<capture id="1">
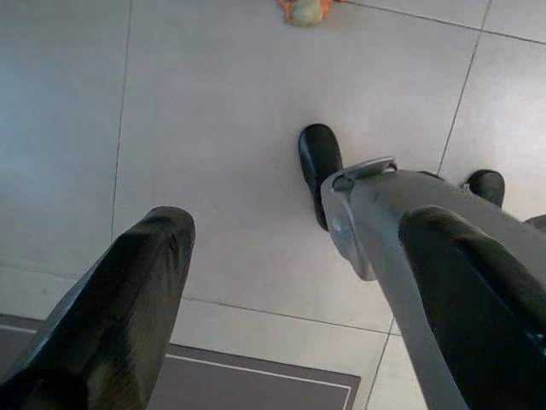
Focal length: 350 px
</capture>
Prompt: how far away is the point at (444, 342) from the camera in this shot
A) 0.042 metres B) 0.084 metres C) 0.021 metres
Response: B

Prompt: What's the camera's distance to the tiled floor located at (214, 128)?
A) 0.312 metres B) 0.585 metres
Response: B

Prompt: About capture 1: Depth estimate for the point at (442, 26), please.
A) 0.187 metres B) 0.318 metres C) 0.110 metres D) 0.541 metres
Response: D

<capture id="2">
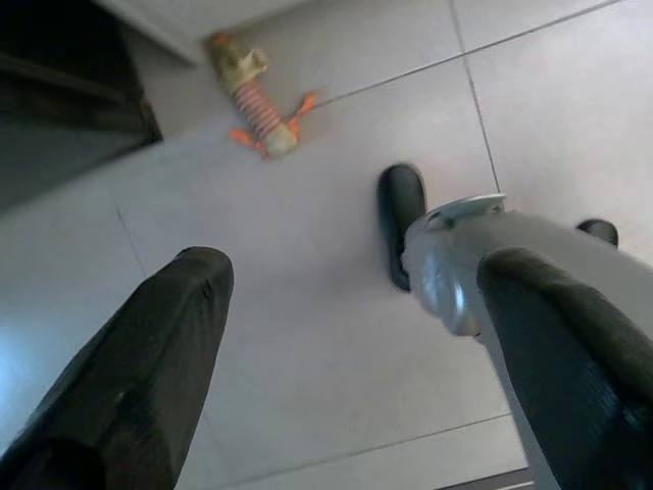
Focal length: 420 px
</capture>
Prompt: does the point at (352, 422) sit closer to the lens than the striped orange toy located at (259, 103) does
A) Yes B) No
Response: B

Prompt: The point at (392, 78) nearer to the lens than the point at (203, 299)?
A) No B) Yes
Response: A

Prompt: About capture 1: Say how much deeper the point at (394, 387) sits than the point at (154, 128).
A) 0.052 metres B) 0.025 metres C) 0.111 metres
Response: C

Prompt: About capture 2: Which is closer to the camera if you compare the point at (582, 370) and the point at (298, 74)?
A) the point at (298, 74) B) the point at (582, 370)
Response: B

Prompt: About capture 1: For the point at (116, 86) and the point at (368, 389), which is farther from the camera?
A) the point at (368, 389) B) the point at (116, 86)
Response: A

